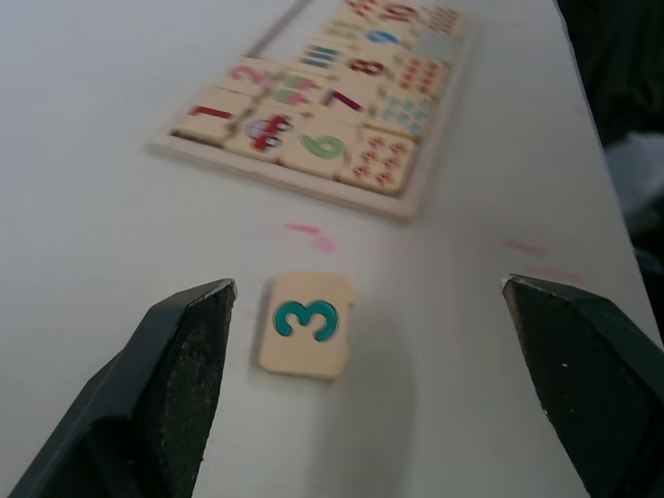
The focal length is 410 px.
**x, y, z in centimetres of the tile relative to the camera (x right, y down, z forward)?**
(-0.9, 2.9, 13.6)

